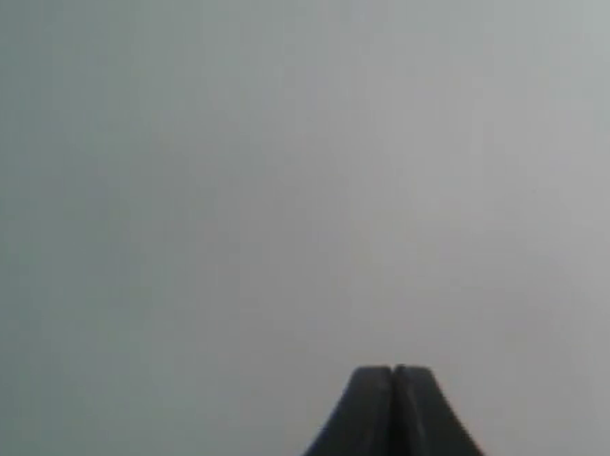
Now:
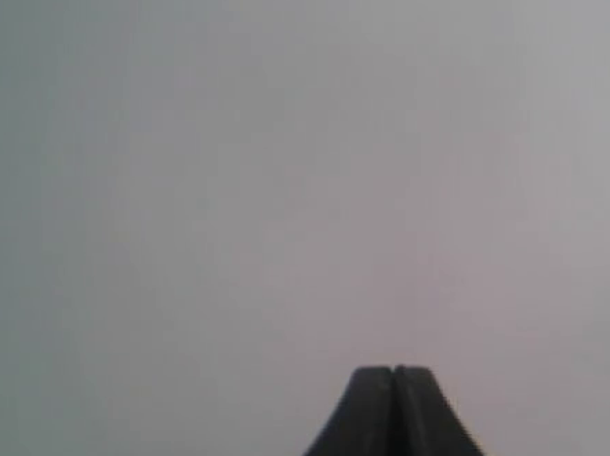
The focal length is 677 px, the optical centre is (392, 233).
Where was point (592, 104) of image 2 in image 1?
[413, 192]
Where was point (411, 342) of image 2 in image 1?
[273, 423]
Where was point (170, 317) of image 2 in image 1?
[30, 442]
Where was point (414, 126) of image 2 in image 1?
[255, 229]
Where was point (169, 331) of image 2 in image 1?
[30, 455]
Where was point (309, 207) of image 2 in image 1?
[161, 317]
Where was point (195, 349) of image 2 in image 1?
out of view
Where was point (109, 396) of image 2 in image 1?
out of view
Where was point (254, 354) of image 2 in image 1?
out of view
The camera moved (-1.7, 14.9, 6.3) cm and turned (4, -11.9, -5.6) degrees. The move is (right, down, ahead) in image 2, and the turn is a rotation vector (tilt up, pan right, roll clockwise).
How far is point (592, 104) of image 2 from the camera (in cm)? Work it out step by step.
In image 1: (413, 192)
Lens distortion: small
Corrected for the turn = (413, 192) rotated by (-4, 11.9, 5.6) degrees = (558, 248)
Shift in y = 248 - 104 = 144 px
Pixels from centre = 248 - 233 = 15 px
Depth = (focal length * move down - pixels from centre * move ahead) / shift = (677 * 14.9 - 15 * 6.3) / 144 = (10087.3 - 94.5) / 144 = 9992.8 / 144 = 69.4 cm
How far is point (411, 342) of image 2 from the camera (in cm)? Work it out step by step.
In image 1: (273, 423)
Lens distortion: small
Corrected for the turn = (273, 423) rotated by (-4, 11.9, 5.6) degrees = (393, 465)
Shift in y = 465 - 342 = 123 px
Pixels from centre = 465 - 233 = 232 px
Depth = (focal length * move down - pixels from centre * move ahead) / shift = (677 * 14.9 - 232 * 6.3) / 123 = (10087.3 - 1461.6) / 123 = 8625.7 / 123 = 70.1 cm
